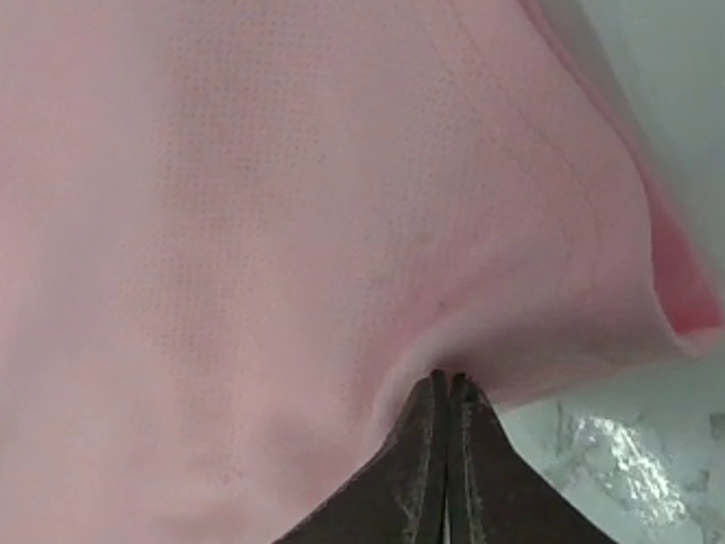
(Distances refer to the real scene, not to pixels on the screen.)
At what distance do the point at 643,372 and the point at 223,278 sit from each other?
8.4 cm

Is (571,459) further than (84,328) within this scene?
No

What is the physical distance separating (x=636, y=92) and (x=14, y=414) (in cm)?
16.8

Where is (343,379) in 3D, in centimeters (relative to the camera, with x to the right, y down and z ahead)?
(-0.3, 2.1, 16.9)

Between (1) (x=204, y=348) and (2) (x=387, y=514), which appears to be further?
(1) (x=204, y=348)

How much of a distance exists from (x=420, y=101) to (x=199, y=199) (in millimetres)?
52

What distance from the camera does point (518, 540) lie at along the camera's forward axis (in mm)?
79

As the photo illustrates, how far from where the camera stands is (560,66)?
0.431 ft

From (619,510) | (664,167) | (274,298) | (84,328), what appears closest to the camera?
(664,167)

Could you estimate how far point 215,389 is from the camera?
0.186 metres

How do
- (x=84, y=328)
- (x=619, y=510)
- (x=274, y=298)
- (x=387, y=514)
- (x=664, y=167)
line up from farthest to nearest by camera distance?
(x=84, y=328)
(x=274, y=298)
(x=619, y=510)
(x=664, y=167)
(x=387, y=514)

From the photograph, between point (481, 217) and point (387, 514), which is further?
point (481, 217)

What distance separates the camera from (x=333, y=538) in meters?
0.083

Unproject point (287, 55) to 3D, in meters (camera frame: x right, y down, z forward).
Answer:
(-0.013, -0.038, 0.154)

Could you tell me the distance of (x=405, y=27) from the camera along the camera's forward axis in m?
0.142

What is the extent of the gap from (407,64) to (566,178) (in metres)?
0.033

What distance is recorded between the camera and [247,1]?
0.505 feet

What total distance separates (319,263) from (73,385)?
77 mm

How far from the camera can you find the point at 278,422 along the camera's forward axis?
0.180 metres

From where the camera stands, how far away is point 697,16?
12.1 cm

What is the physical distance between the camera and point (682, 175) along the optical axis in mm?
128

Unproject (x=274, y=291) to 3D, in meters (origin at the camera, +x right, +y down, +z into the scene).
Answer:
(-0.017, 0.004, 0.171)
